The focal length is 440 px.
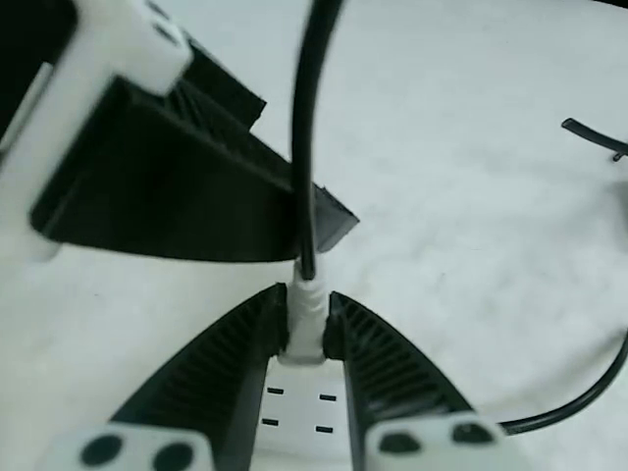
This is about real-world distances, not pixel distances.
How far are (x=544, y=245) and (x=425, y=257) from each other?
0.204 feet

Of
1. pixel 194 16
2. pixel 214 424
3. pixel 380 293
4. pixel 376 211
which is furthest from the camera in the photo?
pixel 194 16

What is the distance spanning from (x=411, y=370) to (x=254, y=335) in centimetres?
3.8

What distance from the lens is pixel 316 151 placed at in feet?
0.96

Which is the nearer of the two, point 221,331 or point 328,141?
point 221,331

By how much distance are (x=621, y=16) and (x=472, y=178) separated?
0.21 meters

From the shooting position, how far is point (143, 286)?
248 mm

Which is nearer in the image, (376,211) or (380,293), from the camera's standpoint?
(380,293)

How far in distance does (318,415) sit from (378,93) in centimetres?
22.1

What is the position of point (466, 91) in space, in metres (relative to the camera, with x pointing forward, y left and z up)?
(0.311, -0.110, 0.095)

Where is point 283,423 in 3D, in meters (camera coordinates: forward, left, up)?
(0.200, 0.011, -0.087)

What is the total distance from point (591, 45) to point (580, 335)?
0.23m

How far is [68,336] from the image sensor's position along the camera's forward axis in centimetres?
23.4

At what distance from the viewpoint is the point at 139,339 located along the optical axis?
0.23 metres

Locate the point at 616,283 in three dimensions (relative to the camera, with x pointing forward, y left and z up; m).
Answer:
(0.222, -0.154, -0.027)

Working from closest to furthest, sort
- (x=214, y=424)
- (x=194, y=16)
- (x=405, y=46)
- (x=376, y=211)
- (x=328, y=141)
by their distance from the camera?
(x=214, y=424) < (x=376, y=211) < (x=328, y=141) < (x=405, y=46) < (x=194, y=16)

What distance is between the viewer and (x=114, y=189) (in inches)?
2.98

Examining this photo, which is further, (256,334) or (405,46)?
(405,46)

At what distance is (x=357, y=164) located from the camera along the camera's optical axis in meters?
0.28

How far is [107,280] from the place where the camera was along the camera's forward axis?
25.2cm

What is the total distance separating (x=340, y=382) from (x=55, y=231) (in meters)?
0.16

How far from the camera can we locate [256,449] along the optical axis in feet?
0.64

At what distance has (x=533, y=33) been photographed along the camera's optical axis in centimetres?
34.0
